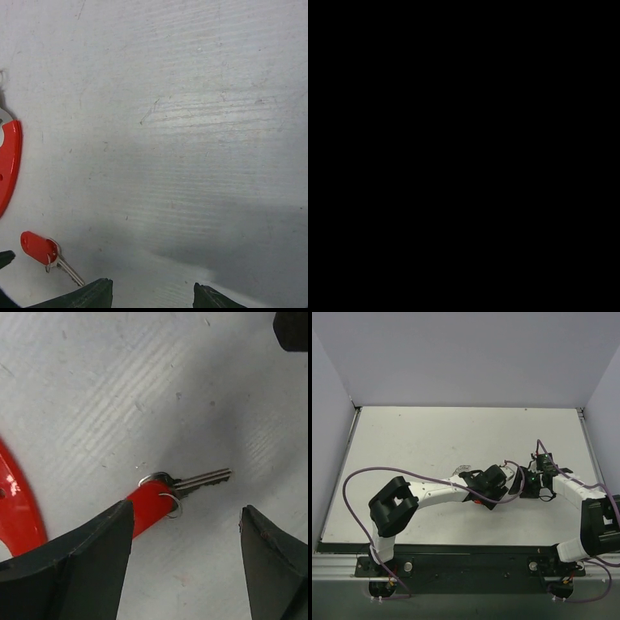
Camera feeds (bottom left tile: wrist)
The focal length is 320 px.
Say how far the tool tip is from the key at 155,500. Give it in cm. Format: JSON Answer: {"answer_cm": 3.2}
